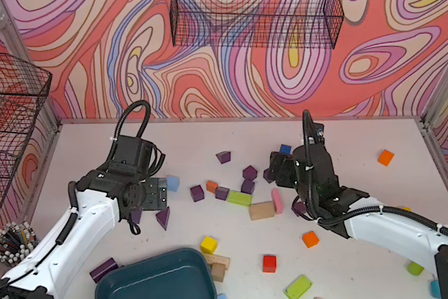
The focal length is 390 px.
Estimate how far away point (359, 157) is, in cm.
112.8
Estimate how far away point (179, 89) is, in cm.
117.9
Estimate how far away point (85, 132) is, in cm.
124.8
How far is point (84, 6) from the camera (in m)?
0.976
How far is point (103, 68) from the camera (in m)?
1.123
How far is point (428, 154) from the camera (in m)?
1.156
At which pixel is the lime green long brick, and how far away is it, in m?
(244, 199), 1.040 m
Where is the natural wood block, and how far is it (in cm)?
(259, 211), 101.7 cm
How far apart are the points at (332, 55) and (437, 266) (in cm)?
75.0
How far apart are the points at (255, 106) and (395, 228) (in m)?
0.736
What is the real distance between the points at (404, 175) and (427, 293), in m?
0.334
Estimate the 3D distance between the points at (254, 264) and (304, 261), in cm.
12.4
